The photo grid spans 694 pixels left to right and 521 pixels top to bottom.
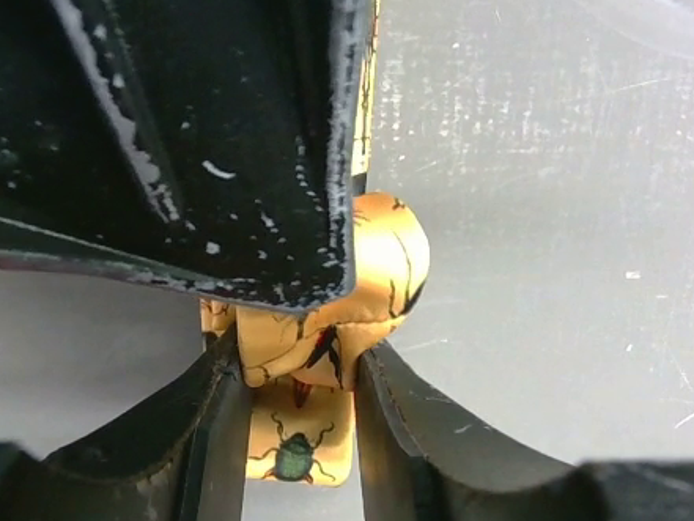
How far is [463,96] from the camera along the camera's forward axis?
15.0cm

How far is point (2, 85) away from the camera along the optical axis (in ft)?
0.195

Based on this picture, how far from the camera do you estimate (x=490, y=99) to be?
151 millimetres

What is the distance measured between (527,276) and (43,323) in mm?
124

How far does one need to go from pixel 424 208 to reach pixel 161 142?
0.309ft

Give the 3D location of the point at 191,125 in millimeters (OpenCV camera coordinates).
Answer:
(-18, -16, 71)

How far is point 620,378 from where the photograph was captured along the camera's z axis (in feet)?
0.589

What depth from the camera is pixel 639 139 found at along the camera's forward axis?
0.161 m

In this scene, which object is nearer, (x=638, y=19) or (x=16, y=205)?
(x=16, y=205)

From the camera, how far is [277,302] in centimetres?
9.7

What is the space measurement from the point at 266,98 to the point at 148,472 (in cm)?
4.4

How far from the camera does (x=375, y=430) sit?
95mm

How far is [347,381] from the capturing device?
0.129 m

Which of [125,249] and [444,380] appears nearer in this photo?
[125,249]

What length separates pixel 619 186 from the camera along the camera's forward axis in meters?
0.164

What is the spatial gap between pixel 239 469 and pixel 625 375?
4.74 inches

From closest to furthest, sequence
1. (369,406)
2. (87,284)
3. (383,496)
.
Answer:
(383,496) < (369,406) < (87,284)

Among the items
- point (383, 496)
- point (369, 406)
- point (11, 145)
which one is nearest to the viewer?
point (11, 145)

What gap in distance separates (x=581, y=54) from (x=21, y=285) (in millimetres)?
146

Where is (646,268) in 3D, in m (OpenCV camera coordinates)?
(0.080, 0.002, 0.172)

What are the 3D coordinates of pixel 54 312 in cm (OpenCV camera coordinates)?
(-7.1, 1.3, 14.4)

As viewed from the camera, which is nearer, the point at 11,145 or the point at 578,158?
the point at 11,145

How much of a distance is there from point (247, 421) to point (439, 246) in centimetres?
6.6
